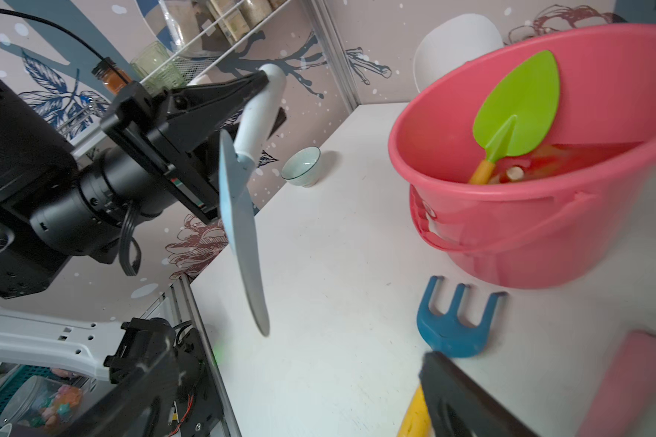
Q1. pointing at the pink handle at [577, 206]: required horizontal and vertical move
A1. 17.0 centimetres right / 2.6 centimetres up

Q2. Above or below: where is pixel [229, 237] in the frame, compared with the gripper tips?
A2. above

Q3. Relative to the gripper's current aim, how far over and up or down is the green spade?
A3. 25.2 centimetres right / 6.3 centimetres up

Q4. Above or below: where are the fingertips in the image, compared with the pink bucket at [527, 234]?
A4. below

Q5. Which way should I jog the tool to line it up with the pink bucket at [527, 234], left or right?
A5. right

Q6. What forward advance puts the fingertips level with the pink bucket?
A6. about 9.4 centimetres

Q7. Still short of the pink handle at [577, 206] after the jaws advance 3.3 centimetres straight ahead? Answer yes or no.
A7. yes

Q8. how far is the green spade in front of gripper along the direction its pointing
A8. about 25.3 centimetres

